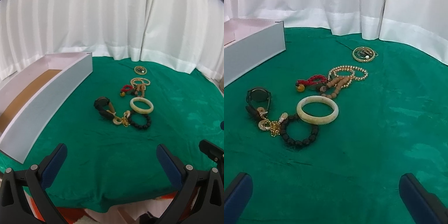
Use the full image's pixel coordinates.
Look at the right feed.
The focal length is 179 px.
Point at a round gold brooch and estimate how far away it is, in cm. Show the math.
Position in the image: (364, 53)
Endpoints: (352, 52), (376, 56)
Apparent span = √((376 − 352)² + (56 − 52)²) = 24 px
Physical span ≈ 7.2 cm
Distance = focal length × physical span ÷ apparent span = 179 × 7.2 ÷ 24 = 53.7 cm
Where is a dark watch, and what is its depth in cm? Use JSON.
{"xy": [259, 96], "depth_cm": 34.9}
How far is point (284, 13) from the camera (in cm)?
64.7
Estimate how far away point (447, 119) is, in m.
0.333
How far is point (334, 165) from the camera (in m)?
0.264
